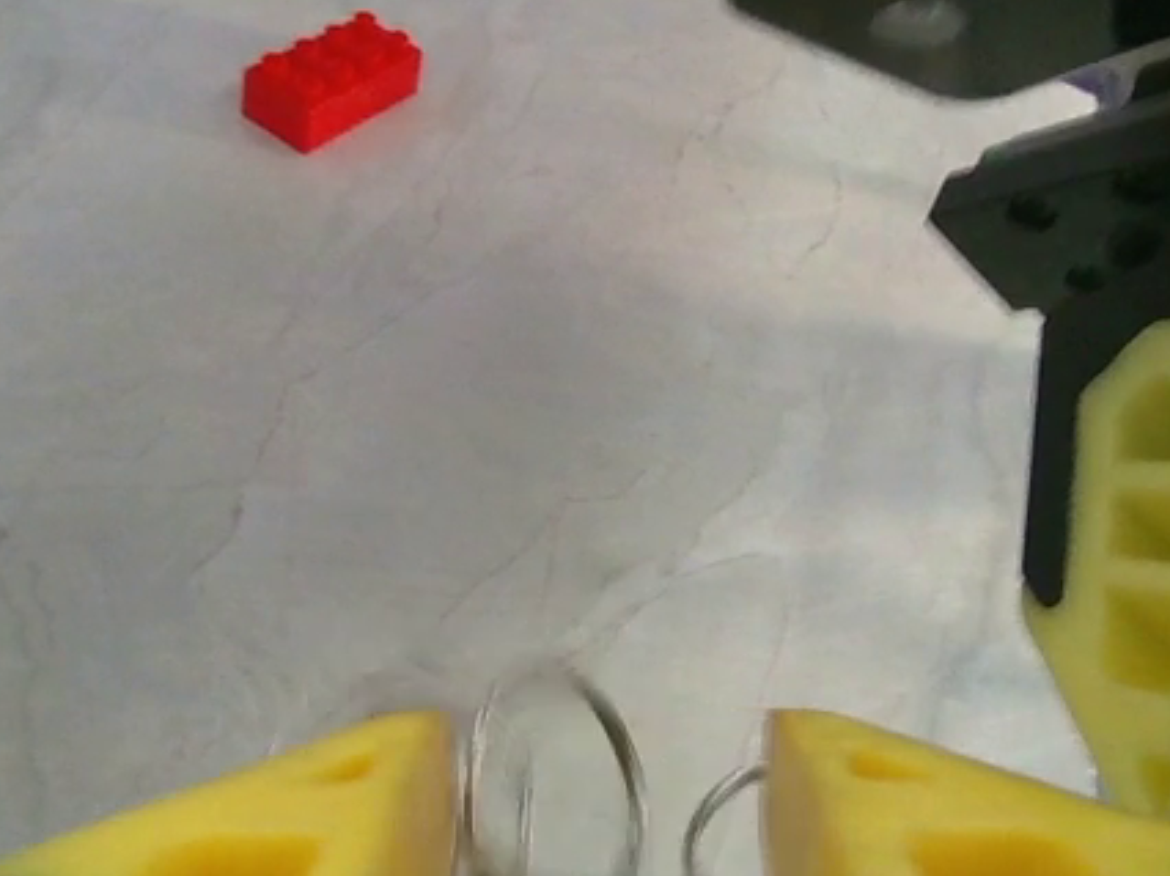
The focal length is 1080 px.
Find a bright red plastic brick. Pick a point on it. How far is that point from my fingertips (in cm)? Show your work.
Where the fingertips would meet: pixel (609, 771), depth ≈ 9.3 cm
Bright red plastic brick: pixel (330, 83), depth ≈ 38.0 cm
Ahead = object depth - fingertip depth = 38.0 - 9.3 = 28.7 cm
Right of the fingertips ≈ -9.6 cm
Down from the fingertips ≈ -13.4 cm
Total distance = √(ahead² + right² + down²) = √(28.7² + (-9.6)² + (-13.4)²) = 33.1 cm
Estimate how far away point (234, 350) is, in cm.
31.4
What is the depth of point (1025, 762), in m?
0.285
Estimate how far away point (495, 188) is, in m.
0.396
